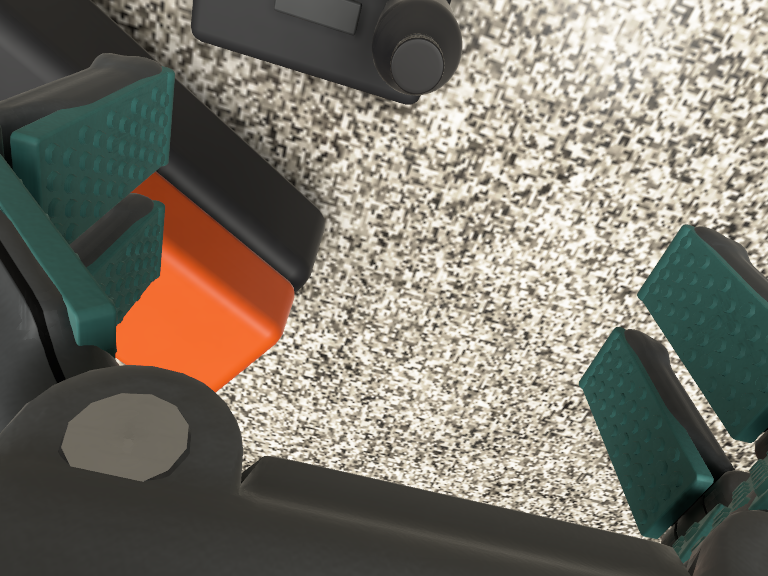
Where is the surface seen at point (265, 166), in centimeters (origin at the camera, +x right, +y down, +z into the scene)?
(-10.4, -10.6, 47.8)

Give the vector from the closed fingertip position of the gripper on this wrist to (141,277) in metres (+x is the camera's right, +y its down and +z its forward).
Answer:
(-0.059, 0.007, -0.008)

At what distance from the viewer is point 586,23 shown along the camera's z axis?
1.432 feet

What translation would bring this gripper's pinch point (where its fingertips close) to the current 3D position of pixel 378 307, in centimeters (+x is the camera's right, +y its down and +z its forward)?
(-1.2, 3.0, 46.9)

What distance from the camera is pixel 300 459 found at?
74.3 centimetres

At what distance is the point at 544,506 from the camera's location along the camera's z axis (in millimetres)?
774

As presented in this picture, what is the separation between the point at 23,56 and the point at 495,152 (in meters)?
0.363

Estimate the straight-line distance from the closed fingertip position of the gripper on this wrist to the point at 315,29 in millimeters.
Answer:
327

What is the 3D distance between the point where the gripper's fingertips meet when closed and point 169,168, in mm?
309

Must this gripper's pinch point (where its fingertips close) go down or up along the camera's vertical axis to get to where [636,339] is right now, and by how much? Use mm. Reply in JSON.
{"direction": "down", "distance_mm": 21}

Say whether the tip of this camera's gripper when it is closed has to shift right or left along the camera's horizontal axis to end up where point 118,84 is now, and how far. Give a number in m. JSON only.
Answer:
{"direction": "left", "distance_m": 0.051}

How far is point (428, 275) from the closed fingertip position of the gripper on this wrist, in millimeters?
446

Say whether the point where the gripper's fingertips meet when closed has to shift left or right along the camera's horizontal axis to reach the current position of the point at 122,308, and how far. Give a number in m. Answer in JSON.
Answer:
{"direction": "left", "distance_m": 0.061}

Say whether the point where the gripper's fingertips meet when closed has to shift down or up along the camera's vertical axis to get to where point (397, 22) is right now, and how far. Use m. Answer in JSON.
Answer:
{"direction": "up", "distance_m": 0.138}

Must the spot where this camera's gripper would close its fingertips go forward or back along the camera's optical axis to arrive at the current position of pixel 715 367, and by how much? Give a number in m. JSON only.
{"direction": "back", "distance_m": 0.026}

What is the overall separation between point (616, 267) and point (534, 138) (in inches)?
6.56

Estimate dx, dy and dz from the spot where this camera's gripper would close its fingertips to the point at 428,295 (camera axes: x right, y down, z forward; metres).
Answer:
(0.042, 0.017, 0.458)

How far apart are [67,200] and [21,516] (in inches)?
2.52

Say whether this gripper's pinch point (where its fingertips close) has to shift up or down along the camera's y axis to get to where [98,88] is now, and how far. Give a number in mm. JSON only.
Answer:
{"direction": "up", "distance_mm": 23}

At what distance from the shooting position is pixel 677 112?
47.1 cm
